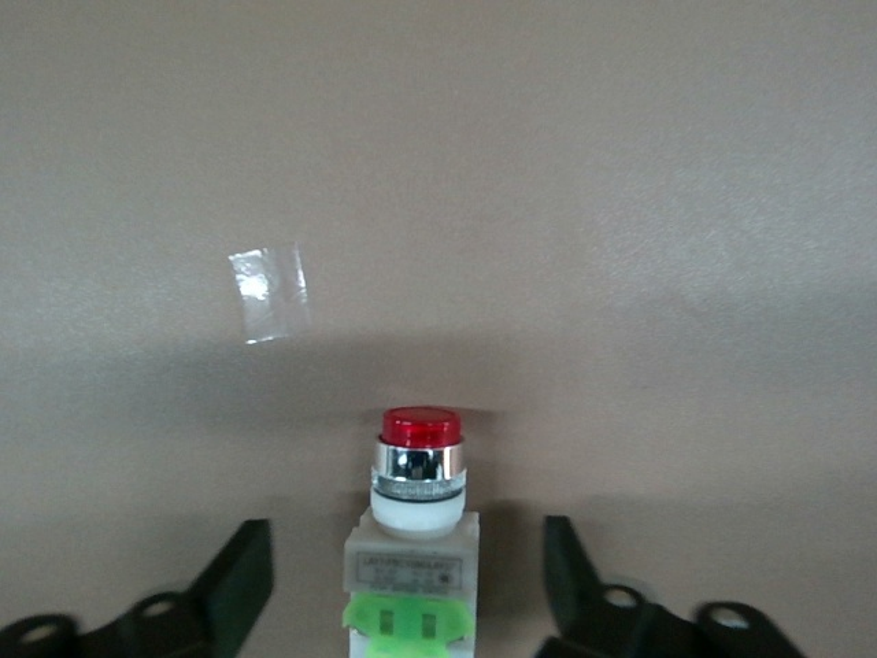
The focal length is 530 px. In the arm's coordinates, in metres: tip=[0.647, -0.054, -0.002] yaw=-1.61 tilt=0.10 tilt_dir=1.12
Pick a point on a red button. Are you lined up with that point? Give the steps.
Red button: at (413, 542)
Spot straight below the gripper: (409, 535)
Offset right in the image ≈ 0.004 m
Offset up in the image ≈ 0.005 m
Image right, in the arm's axes = (cos(yaw), sin(yaw)) = (cos(-1.61), sin(-1.61)) = (-0.039, -0.999)
Image up, in the arm's axes = (-sin(yaw), cos(yaw)) = (0.999, -0.039)
Move = offset right * image right + offset up * image up = 0.004 * (-0.039, -0.999) + 0.005 * (0.999, -0.039) = (0.005, -0.004) m
Target = tip + move = (0.647, -0.054) + (0.005, -0.004) = (0.652, -0.058) m
Distance to move = sqrt(0.005^2 + (-0.004)^2) = 0.006 m
Lined up (within 0.02 m)? 0.006 < 0.02, so yes
